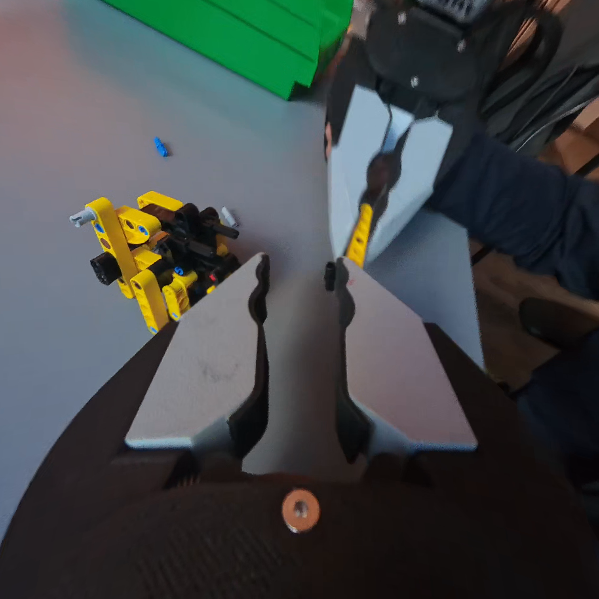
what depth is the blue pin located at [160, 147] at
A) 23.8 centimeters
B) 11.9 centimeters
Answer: A)
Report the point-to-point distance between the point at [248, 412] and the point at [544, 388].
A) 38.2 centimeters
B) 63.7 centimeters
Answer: A)
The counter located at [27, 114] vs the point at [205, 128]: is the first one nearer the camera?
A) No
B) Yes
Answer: B)
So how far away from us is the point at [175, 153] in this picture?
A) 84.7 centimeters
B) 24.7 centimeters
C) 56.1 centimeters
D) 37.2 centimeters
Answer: B)
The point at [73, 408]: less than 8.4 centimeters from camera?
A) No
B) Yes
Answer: A)
